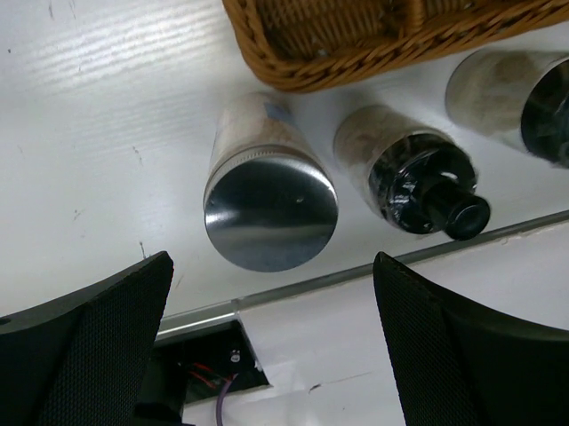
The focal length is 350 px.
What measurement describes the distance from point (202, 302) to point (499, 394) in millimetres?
319

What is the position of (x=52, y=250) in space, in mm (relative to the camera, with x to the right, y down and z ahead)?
(-204, 30, 305)

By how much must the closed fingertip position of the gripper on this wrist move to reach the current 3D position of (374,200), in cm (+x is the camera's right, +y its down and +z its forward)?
(6.1, -2.7, 6.4)

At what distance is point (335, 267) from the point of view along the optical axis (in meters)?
0.351

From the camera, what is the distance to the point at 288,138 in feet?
0.524

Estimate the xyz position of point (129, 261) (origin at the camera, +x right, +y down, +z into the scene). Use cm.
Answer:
(-14.3, 4.1, 32.0)

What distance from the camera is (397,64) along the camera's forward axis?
208mm

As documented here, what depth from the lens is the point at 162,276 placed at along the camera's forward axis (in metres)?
0.136

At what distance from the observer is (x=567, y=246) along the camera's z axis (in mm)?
366

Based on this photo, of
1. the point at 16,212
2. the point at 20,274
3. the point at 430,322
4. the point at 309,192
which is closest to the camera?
the point at 430,322

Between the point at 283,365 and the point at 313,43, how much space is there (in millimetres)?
334

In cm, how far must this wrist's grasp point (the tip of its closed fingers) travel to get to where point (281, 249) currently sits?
0.7

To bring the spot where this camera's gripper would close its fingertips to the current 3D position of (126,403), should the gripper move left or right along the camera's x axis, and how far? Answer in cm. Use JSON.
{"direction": "left", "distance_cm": 4.3}

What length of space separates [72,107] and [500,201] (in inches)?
15.00

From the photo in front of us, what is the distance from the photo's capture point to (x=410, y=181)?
19.2 cm

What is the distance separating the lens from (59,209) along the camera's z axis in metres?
0.288

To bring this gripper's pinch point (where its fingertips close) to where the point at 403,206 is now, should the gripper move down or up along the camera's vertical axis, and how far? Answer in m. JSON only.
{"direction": "up", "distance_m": 0.022}

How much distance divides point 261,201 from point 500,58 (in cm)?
22.1

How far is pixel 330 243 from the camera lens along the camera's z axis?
337 millimetres

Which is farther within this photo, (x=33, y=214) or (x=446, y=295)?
(x=33, y=214)

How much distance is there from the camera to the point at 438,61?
269mm

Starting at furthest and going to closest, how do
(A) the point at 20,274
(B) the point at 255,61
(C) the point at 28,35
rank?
(A) the point at 20,274 > (C) the point at 28,35 > (B) the point at 255,61

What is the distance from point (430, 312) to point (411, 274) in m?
0.025

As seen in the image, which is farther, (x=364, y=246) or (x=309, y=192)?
(x=364, y=246)

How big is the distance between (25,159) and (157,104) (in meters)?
0.113

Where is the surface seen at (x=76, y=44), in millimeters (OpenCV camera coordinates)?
(-142, -117, 236)
